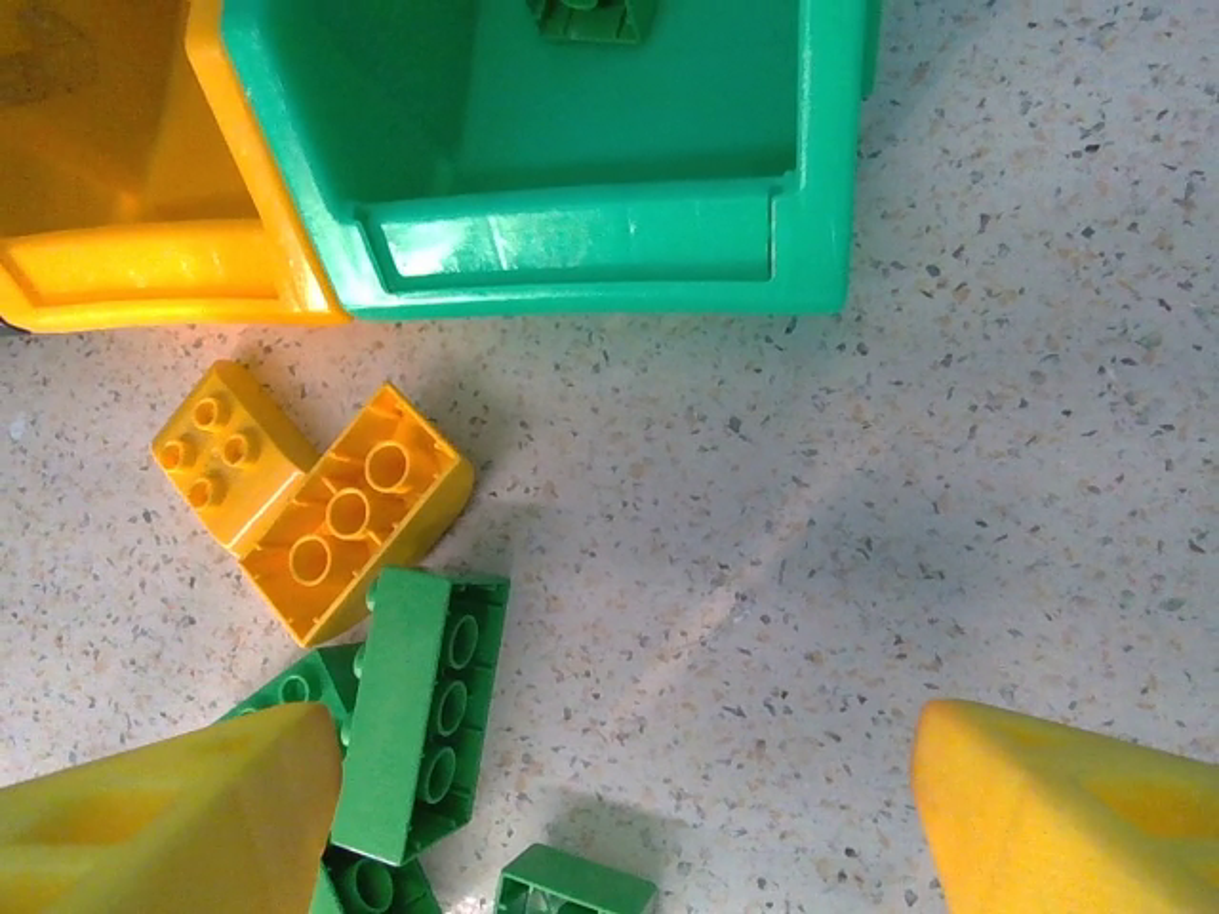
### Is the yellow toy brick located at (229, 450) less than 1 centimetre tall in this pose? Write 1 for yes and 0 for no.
0

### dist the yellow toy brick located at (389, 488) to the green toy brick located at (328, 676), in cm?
5.0 centimetres

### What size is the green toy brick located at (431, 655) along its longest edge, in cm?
6.3 centimetres

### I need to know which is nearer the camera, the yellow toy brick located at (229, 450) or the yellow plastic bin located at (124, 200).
the yellow toy brick

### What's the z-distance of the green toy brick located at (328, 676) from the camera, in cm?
18.8 centimetres

